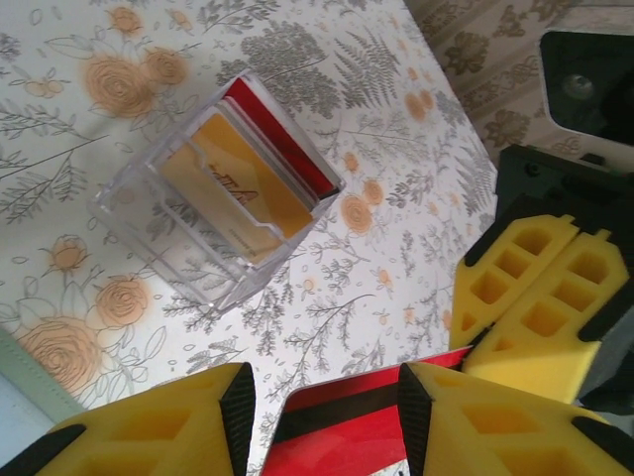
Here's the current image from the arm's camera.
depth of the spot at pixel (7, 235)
19.7 cm
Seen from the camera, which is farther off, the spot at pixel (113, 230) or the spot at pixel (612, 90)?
the spot at pixel (113, 230)
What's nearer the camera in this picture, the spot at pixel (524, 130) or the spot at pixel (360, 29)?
the spot at pixel (360, 29)
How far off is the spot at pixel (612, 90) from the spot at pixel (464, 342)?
8.9 cm
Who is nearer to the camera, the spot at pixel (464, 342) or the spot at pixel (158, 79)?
the spot at pixel (464, 342)
